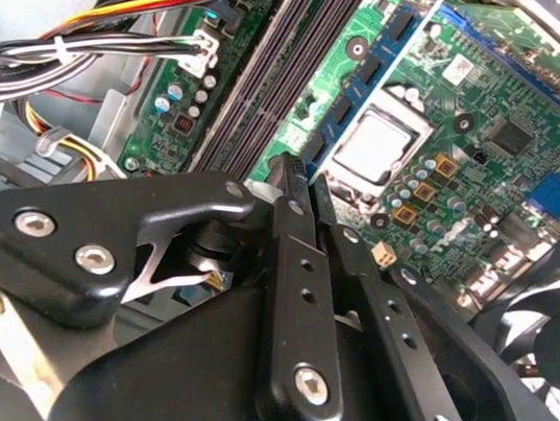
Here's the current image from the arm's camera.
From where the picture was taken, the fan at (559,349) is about 0.191 m away.
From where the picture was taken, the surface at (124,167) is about 0.235 m away.
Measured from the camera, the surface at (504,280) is 0.278 m away.
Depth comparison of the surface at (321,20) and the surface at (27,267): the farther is the surface at (321,20).
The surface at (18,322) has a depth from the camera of 0.068 m.
